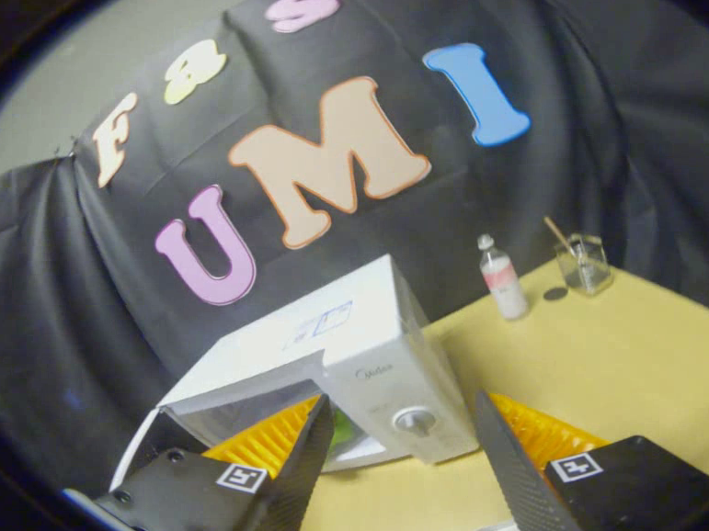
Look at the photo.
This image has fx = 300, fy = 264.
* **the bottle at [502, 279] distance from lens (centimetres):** 48.8
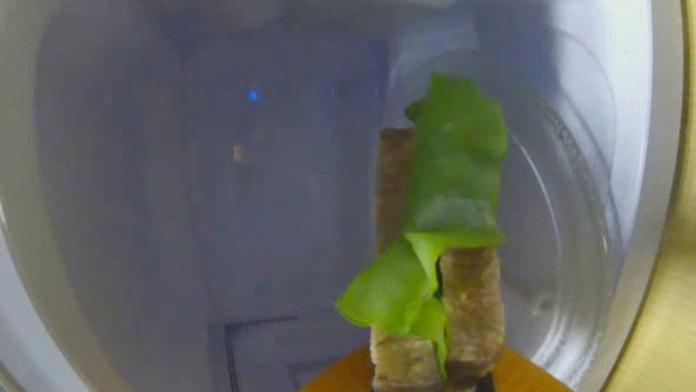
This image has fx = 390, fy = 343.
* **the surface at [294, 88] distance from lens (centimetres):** 27.2
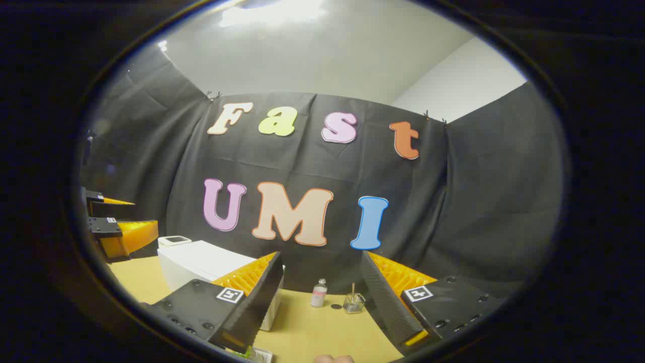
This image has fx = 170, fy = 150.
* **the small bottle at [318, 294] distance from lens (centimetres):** 53.8
